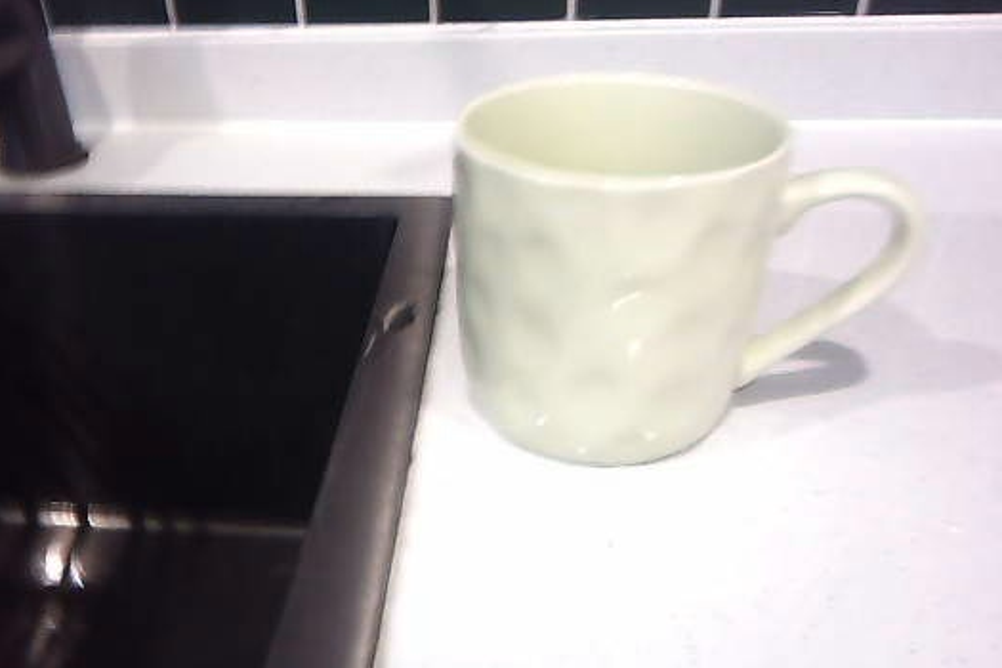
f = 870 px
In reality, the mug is 12.4 cm wide.
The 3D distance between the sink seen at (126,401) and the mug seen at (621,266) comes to 33.7 cm.
